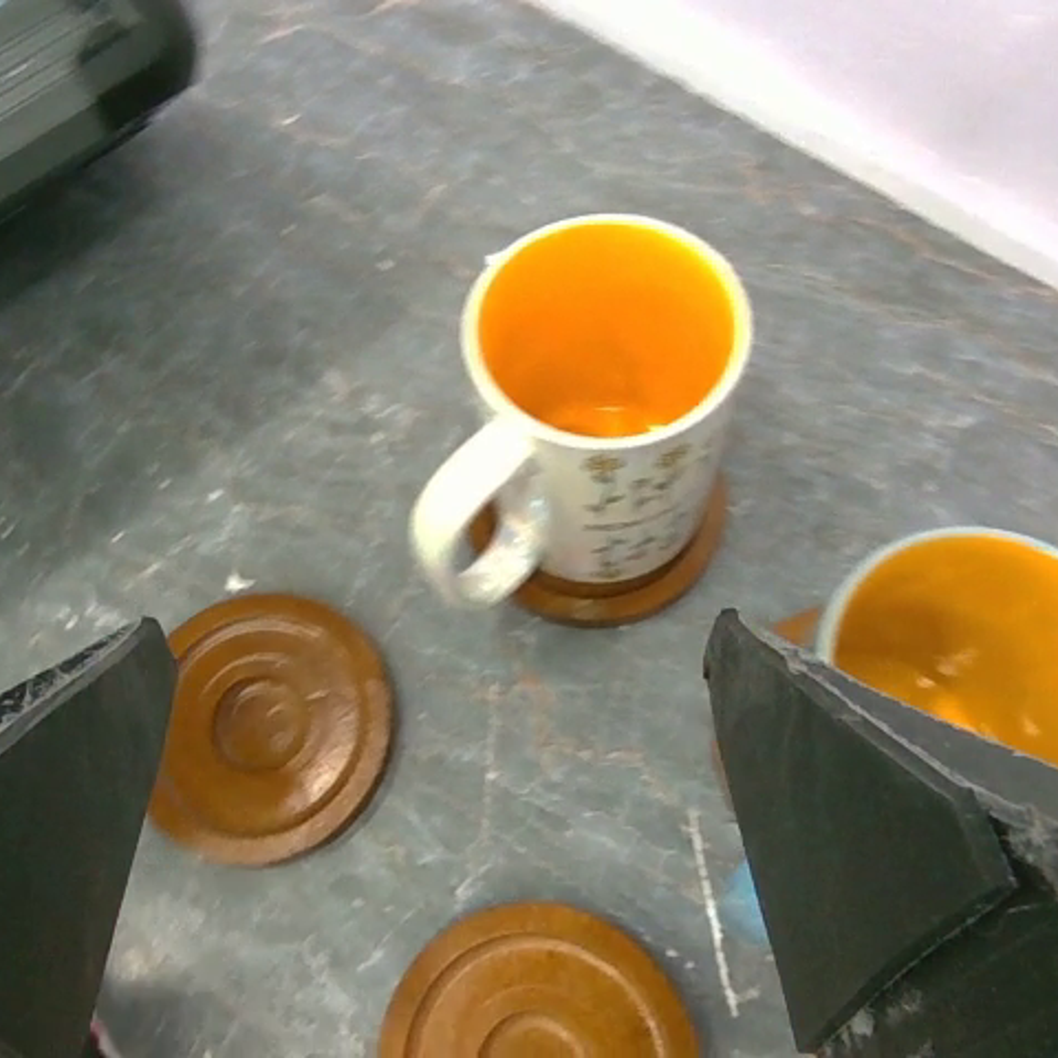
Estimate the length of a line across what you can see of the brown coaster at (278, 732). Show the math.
Physical size ≈ 10.6 cm
Edge pixels: (260, 865), (292, 596)
Apparent size = sqrt((292 - 260)^2 + (865 - 596)^2) = 271 px
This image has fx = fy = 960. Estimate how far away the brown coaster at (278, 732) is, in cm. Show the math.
Depth = focal length * physical size / apparent size = 960 * 10.6 / 271 = 37.5 cm
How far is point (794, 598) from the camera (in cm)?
38.3
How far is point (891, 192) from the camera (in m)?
0.459
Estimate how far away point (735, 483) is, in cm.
40.6
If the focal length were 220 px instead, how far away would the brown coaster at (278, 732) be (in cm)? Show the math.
Depth = focal length * physical size / apparent size = 220 * 10.6 / 271 = 8.6 cm
